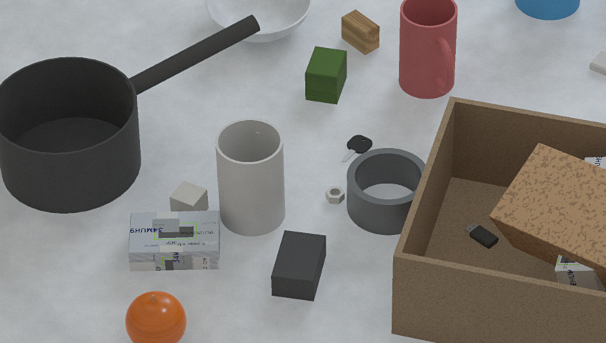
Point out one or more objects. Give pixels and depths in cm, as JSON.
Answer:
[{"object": "block", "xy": [189, 198], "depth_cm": 218.8}, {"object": "bowl", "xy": [266, 12], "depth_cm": 247.4}]

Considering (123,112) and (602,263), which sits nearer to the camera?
(602,263)

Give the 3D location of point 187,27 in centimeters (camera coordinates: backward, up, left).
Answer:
(-246.1, 18.4, 14.7)

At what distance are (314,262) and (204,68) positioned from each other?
0.394 metres

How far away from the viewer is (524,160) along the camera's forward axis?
219.7 centimetres

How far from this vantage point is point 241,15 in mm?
2471

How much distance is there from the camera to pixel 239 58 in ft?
7.920

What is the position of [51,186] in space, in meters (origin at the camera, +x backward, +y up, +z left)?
(-2.189, -0.017, 0.286)

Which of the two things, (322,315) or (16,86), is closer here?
(322,315)

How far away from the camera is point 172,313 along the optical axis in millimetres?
2030

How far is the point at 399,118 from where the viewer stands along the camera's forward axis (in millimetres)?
2327

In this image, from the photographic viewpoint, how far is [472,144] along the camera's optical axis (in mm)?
2204

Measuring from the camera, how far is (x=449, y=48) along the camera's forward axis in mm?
2276

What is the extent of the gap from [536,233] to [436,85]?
35.6 centimetres

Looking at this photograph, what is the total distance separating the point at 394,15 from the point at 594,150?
0.417 metres

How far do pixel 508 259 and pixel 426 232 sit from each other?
98 mm

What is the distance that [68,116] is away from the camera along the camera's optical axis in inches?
91.81

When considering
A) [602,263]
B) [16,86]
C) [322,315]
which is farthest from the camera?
[16,86]
